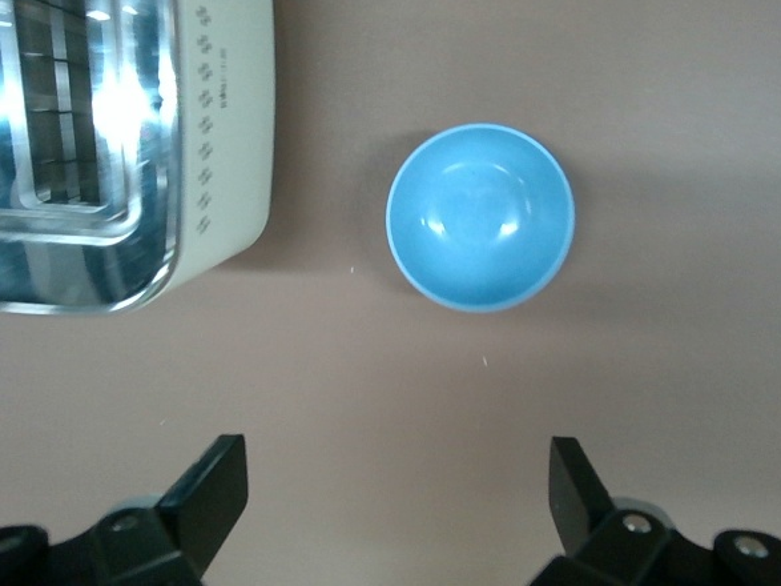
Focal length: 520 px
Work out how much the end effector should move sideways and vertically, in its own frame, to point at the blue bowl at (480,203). 5.0 cm right; 9.5 cm up.
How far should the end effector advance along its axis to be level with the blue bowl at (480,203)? 24.8 cm.
